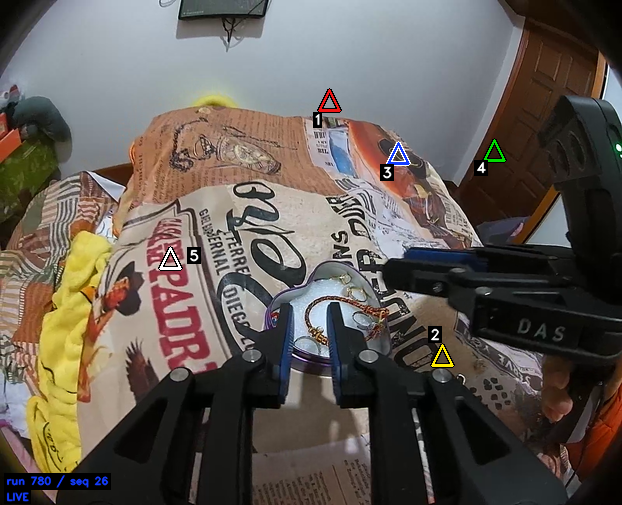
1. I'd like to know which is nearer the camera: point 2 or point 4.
Point 2
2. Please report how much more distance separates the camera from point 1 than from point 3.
About 55.5 cm
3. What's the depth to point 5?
About 19.6 cm
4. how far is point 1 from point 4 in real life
About 145.9 cm
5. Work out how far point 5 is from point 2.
About 26.1 cm
